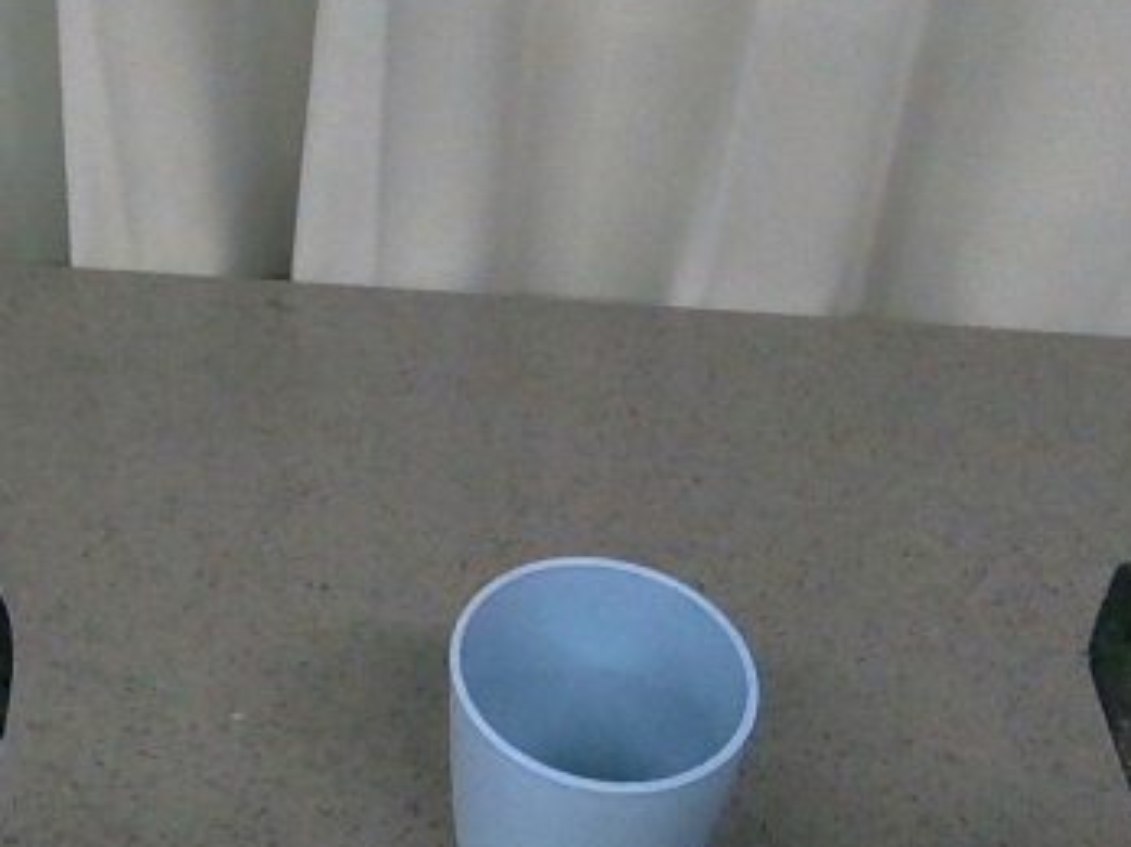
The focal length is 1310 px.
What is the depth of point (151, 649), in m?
0.464
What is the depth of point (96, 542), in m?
0.514
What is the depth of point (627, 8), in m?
0.616
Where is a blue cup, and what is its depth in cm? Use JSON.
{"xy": [601, 679], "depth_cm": 37.7}
